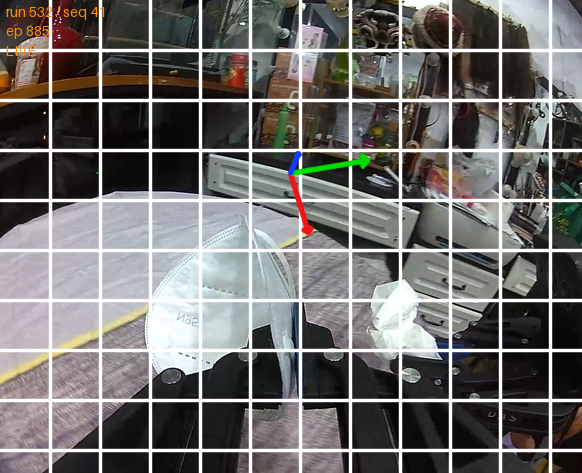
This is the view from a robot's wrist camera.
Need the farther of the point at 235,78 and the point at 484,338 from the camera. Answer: the point at 235,78
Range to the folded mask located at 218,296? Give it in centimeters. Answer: about 13.4 cm
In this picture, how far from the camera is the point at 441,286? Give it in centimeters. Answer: about 76.6 cm
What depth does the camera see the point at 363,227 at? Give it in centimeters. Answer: about 79.1 cm
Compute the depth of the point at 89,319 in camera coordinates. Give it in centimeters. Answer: about 18.6 cm
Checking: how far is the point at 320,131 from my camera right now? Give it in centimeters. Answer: about 98.2 cm
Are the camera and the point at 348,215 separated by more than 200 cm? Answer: no
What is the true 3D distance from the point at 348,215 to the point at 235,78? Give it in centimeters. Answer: about 74.6 cm
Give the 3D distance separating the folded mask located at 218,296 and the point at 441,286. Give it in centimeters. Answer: about 88.0 cm
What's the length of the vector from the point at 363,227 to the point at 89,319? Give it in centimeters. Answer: about 76.6 cm
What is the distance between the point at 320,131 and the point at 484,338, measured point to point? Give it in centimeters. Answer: about 99.8 cm
